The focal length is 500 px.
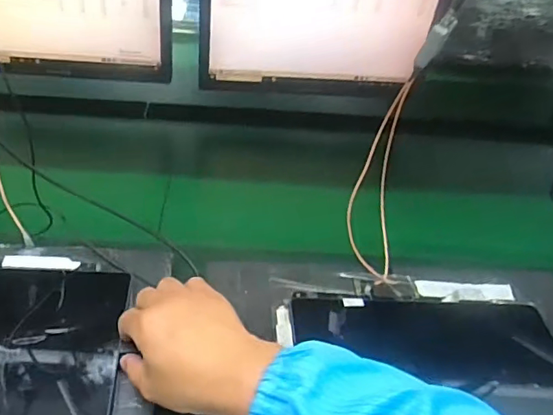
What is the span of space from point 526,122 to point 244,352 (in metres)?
1.083

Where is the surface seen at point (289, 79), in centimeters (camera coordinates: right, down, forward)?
(2.1, -21.8, 83.6)

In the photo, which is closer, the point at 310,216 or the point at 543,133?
the point at 310,216

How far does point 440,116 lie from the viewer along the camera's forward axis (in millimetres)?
1325

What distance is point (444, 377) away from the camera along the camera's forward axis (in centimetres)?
54.5

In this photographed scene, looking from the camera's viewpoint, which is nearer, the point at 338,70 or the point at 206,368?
the point at 206,368

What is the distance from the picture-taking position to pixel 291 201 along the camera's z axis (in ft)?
2.461

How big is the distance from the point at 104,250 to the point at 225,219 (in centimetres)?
22.6

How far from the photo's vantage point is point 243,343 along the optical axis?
1.251ft

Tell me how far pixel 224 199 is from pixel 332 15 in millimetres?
338

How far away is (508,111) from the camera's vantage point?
1.224 meters

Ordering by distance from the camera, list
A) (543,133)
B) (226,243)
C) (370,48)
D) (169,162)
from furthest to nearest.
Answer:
(543,133) > (169,162) > (370,48) > (226,243)

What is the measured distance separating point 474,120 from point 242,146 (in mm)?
667

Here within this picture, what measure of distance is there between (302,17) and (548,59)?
60.8 centimetres

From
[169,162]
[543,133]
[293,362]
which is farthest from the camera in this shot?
[543,133]

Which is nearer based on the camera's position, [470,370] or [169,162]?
[470,370]

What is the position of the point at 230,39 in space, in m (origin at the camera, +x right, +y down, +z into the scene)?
(-0.073, -0.268, 0.773)

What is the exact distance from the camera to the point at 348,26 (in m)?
0.785

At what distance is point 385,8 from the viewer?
2.493 feet

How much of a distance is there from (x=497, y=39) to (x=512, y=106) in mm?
177

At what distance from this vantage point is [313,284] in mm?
555

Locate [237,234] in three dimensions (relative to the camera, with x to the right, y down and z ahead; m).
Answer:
(-0.058, 0.039, 0.732)

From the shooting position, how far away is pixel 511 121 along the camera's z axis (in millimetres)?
1234
